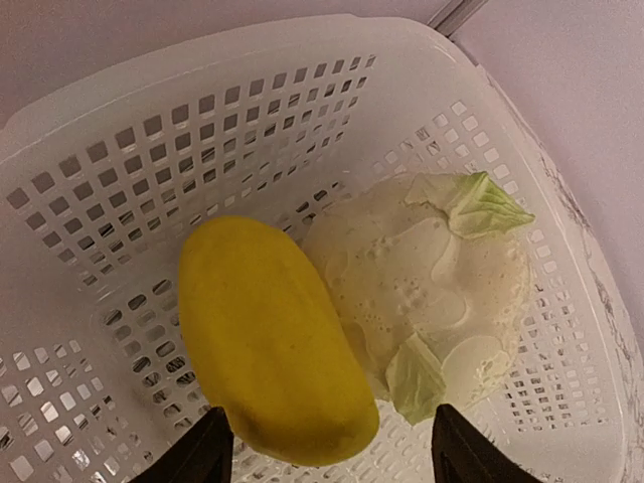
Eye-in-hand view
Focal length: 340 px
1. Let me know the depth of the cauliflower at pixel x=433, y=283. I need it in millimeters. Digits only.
133
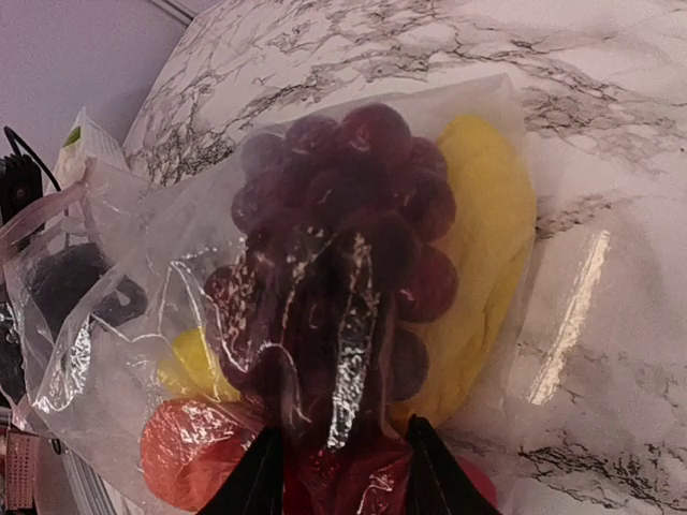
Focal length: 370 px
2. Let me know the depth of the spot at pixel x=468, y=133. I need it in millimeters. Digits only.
142
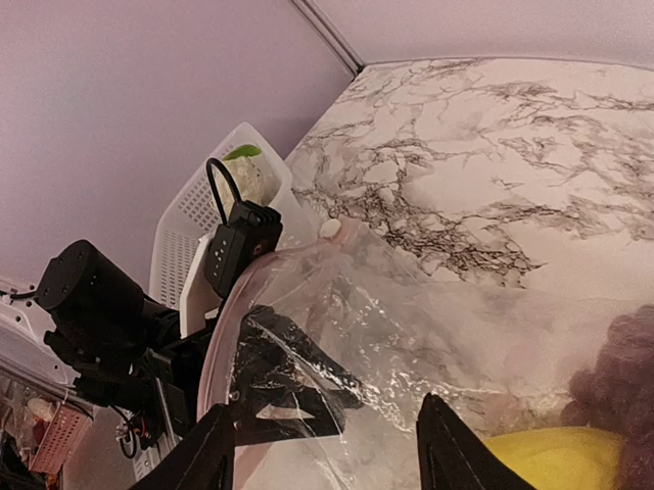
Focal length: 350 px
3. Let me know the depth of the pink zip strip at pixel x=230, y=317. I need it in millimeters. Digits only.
174
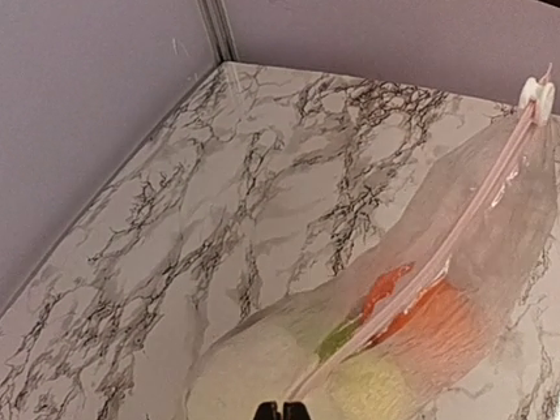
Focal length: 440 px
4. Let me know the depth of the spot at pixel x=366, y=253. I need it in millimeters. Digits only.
484
